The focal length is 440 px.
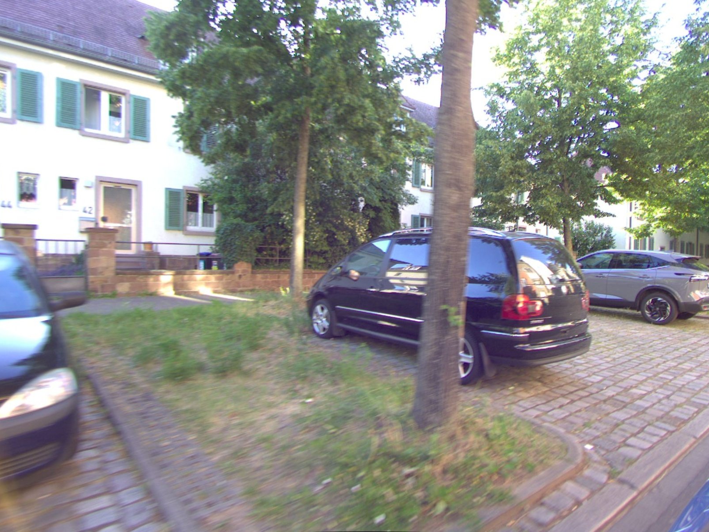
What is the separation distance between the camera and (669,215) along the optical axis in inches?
961

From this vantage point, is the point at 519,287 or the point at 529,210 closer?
the point at 519,287

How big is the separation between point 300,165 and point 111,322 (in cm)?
456

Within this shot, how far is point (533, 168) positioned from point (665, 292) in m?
8.19

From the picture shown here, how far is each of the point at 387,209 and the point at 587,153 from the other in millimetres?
6842

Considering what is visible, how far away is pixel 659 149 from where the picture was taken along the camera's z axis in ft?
39.0

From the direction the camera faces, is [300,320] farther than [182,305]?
No

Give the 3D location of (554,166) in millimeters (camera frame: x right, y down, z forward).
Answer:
(6531, -3134, 14155)

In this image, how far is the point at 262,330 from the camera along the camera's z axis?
6866 millimetres

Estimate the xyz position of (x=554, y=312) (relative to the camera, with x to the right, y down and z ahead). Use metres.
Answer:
(2.12, 0.47, 4.61)

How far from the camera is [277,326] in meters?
7.32

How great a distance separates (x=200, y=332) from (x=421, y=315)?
10.5 ft

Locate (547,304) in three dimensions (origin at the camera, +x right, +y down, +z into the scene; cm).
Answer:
(210, 40, 470)

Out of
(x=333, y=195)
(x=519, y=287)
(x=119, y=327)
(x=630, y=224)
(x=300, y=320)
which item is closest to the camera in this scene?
(x=519, y=287)

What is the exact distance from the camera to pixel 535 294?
4487 millimetres

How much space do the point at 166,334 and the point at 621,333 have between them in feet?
25.7

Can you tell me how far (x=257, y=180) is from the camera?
1484 cm

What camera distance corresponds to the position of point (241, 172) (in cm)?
1415

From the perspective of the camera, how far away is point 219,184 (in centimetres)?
1335

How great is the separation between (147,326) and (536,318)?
5342mm

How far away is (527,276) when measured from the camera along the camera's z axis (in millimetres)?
4555

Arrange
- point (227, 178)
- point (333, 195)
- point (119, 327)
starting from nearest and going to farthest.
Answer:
point (119, 327), point (333, 195), point (227, 178)

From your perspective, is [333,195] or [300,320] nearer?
[300,320]
